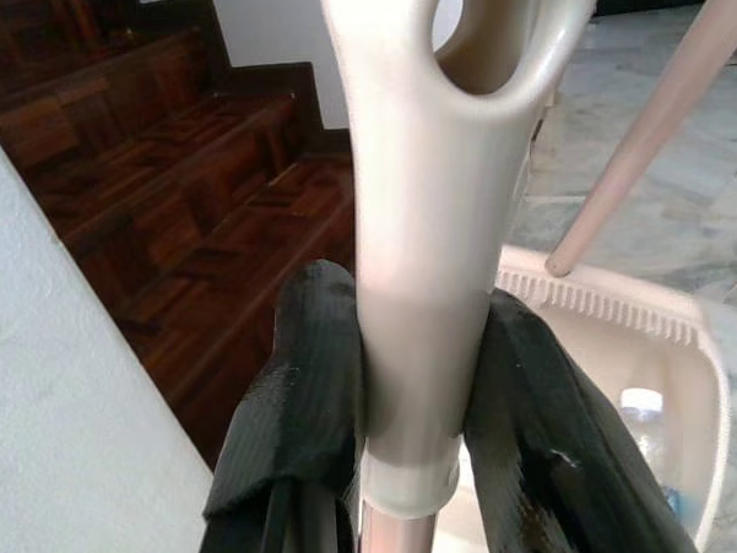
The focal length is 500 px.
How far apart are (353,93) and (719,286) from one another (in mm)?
1385

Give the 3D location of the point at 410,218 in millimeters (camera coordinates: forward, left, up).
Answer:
(63, -5, 7)

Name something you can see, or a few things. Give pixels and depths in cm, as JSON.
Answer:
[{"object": "broom handle", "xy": [426, 258], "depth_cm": 6.5}]

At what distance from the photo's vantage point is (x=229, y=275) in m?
0.90

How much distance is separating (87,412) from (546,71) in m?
0.31

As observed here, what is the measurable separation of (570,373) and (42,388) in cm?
28.2

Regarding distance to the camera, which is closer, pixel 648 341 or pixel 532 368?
pixel 532 368

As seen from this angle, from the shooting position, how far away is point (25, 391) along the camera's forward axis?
0.838 ft

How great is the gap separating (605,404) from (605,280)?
1.057 feet

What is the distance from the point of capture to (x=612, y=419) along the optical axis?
64 mm

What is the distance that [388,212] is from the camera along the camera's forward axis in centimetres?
6.4

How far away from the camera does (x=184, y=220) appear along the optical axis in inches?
38.20

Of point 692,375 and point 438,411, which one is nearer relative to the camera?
point 438,411

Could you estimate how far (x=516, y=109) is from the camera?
0.06 metres

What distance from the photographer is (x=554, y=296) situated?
0.36 m

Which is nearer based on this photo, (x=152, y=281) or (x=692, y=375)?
(x=692, y=375)

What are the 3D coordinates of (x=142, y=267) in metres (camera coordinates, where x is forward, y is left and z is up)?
(0.902, 0.408, 0.016)

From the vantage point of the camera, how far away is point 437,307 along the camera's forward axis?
70mm
